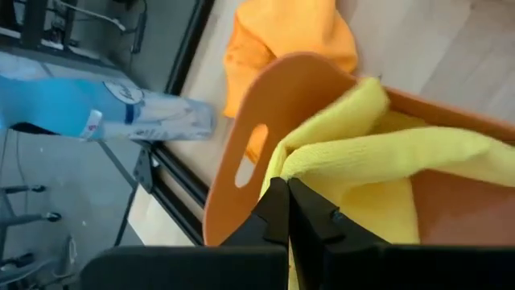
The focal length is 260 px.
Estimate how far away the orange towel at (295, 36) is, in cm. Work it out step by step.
Actual size ≈ 13.2 cm
Edge pixels: (225, 64), (342, 19)
Size in pixels = sqrt((342 - 225)^2 + (64 - 19)^2) = 125 px
Depth = focal length * actual size / size in pixels = 260 * 13.2 / 125 = 27.5 cm
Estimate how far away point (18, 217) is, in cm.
292.9
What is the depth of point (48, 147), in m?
3.030
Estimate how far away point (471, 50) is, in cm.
21.5
